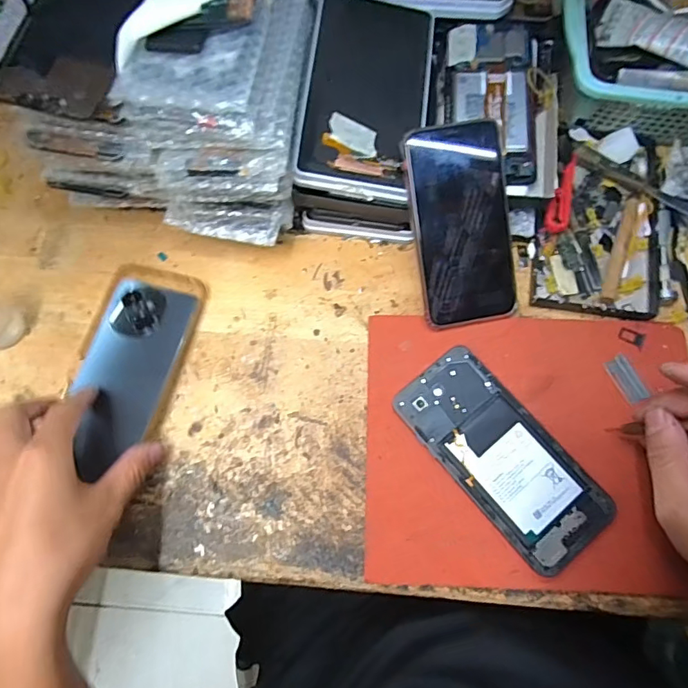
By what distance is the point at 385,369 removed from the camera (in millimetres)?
392

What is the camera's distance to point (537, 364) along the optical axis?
39.0cm

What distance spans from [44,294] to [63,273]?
0.023 meters

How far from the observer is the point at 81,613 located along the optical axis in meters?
0.932

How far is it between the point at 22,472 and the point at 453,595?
29.0 centimetres

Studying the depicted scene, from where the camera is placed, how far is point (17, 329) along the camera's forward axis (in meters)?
0.400

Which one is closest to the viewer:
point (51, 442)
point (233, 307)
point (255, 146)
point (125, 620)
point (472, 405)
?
point (51, 442)

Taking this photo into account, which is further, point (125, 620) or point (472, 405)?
point (125, 620)

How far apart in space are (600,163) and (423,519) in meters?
0.334

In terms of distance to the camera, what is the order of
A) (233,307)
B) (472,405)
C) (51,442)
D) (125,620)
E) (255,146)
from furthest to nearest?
(125,620)
(233,307)
(472,405)
(255,146)
(51,442)

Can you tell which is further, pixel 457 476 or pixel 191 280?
pixel 191 280

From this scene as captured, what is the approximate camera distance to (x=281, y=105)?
338 millimetres

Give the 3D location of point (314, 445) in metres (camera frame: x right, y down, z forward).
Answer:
(-0.023, 0.079, 0.377)

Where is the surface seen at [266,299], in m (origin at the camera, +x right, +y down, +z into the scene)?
(-0.065, -0.037, 0.413)

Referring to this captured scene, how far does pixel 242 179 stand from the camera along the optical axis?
341mm

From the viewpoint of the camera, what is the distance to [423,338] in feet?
1.299

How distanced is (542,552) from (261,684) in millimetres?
312

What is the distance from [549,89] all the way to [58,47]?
372 millimetres

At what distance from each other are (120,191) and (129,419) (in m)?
0.178

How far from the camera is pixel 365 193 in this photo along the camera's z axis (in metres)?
0.386

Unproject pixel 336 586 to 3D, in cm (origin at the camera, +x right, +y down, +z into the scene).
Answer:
(-0.5, 17.3, 34.6)

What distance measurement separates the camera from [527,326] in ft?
1.323

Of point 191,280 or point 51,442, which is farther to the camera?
point 191,280
